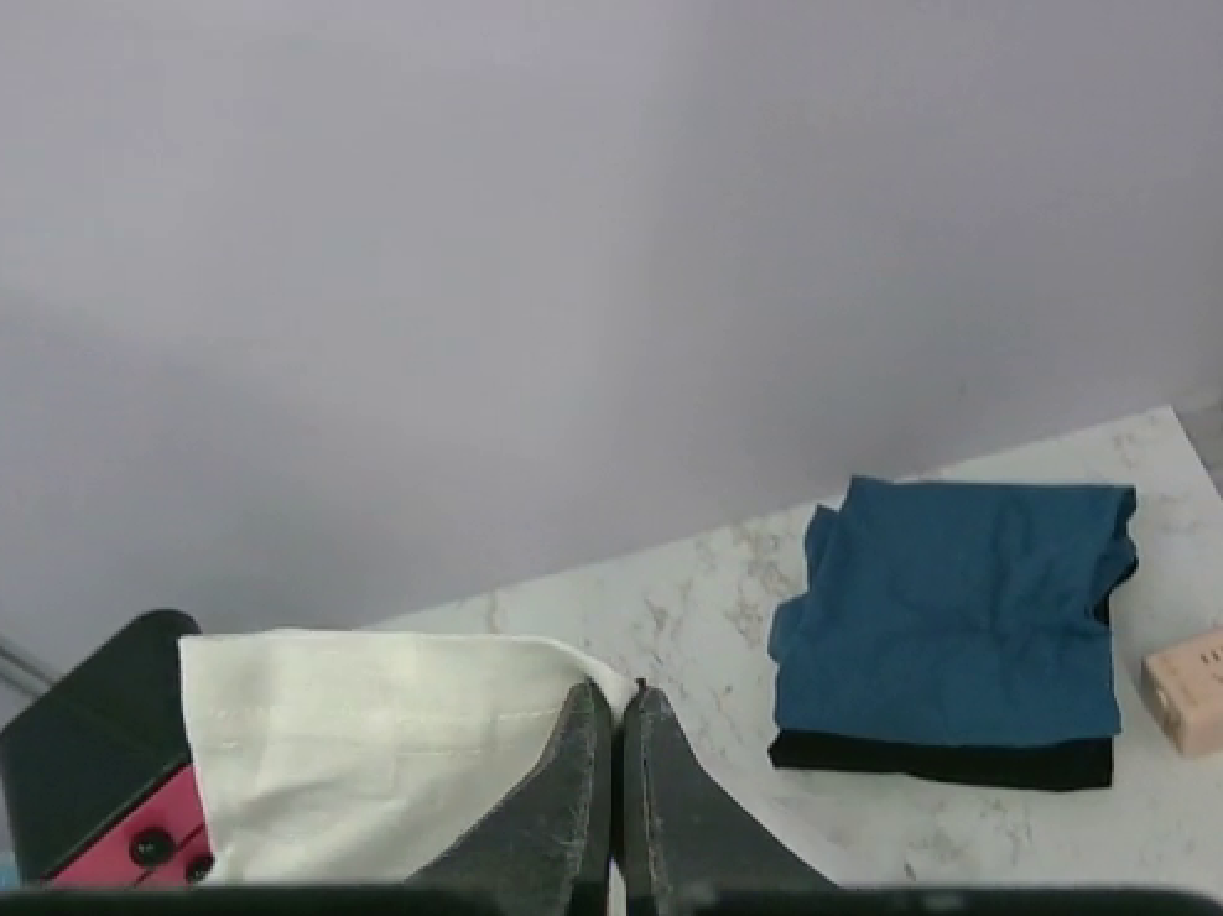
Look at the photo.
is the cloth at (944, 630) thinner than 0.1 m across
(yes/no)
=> No.
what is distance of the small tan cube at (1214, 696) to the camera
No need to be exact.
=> I'd say 0.58 m.
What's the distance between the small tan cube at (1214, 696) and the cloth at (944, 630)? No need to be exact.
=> I'd say 0.16 m.
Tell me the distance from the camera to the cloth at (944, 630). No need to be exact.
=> About 0.66 m.
